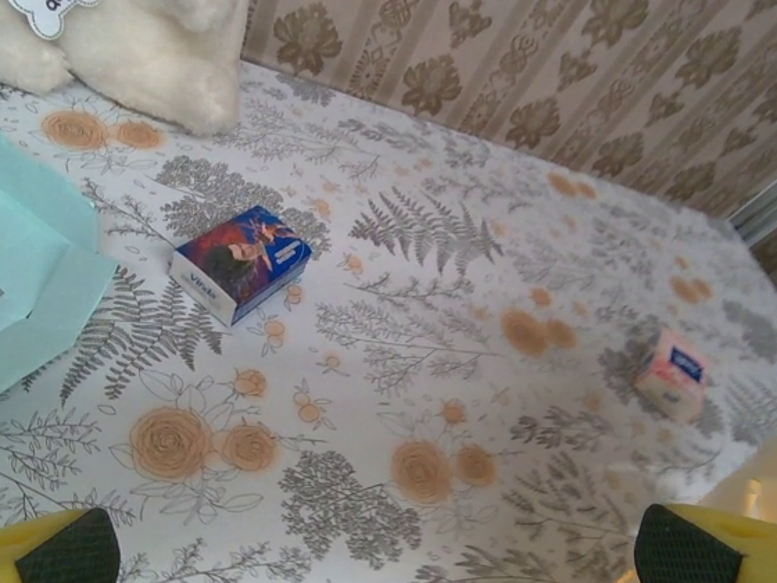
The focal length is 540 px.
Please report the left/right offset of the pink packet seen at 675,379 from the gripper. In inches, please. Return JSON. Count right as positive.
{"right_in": 10.0}
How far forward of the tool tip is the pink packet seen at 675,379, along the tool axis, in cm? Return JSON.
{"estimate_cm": 31.9}
